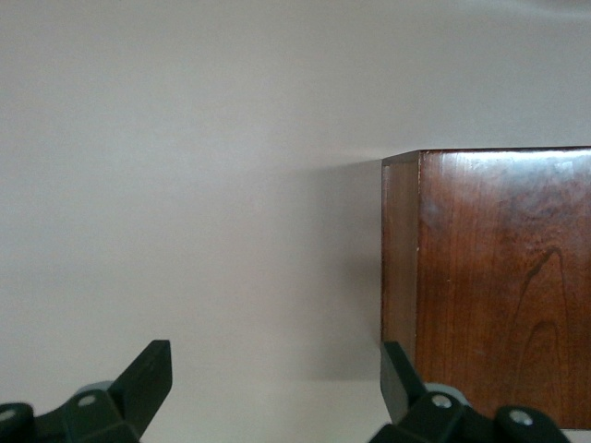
Am I right that the spot at (30, 394) is closer to the camera than the spot at (124, 415), or not?
No
Give the depth of the spot at (449, 267) relative to the camera. [centimeters] No need to be exact.
42
Guess how far the spot at (398, 287) is from the lens. [centimeters] No need to be exact.
51
